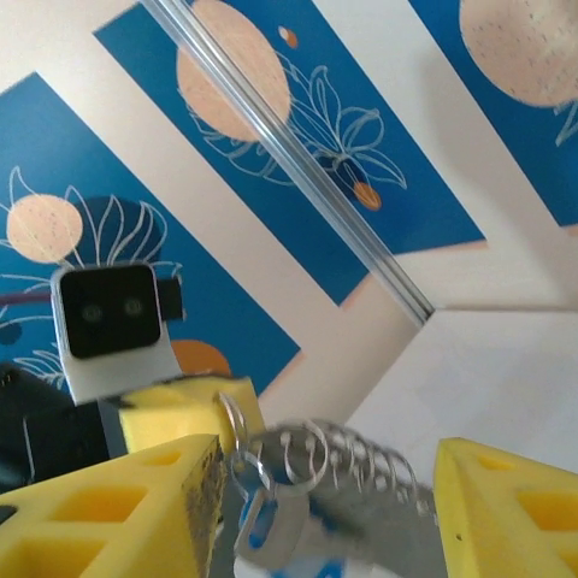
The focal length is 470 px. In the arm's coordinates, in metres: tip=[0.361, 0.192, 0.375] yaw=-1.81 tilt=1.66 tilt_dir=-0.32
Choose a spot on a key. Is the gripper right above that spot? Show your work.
Key: at (294, 535)
Spot straight below the gripper: below the image
Error right in the image ≈ -0.043 m
Error up in the image ≈ 0.032 m
Image right, in the arm's axes = (cos(yaw), sin(yaw)) = (cos(-1.81), sin(-1.81)) = (-0.237, -0.972)
Image up, in the arm's axes = (-sin(yaw), cos(yaw)) = (0.972, -0.237)
Move = error right · image right + error up · image up = -0.043 · (-0.237, -0.972) + 0.032 · (0.972, -0.237) = (0.041, 0.034) m
New position = tip + move = (0.361, 0.192) + (0.041, 0.034) = (0.402, 0.226) m
Length of the move = √(0.041² + 0.034²) = 0.053 m
Lined up (within 0.02 m)? 0.053 ≥ 0.02, so no
